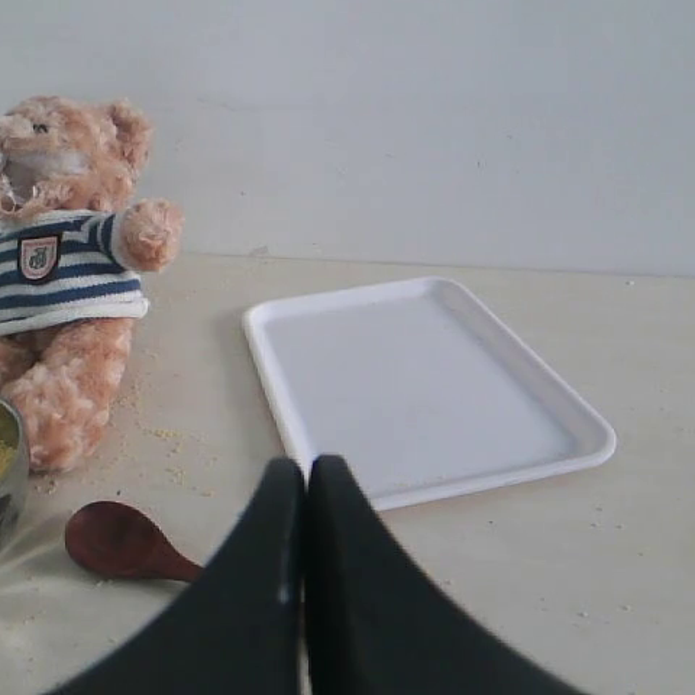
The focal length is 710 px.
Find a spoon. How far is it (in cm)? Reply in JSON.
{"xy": [115, 542], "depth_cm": 37.5}
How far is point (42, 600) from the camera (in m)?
0.358
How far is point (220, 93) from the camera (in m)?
0.646
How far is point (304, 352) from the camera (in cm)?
55.2
